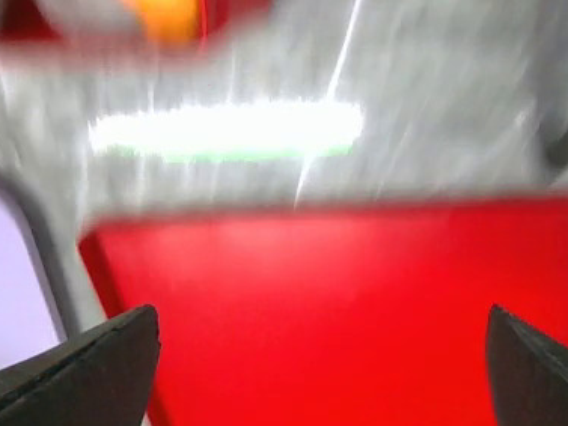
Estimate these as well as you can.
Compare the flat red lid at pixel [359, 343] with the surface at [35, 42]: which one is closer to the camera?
surface at [35, 42]
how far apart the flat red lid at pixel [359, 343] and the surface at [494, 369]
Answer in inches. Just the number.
6.7
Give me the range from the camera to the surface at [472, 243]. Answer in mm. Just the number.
258
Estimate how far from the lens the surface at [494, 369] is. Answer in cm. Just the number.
13.3
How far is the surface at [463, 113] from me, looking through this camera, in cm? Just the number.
23.4
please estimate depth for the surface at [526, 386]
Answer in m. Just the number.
0.108
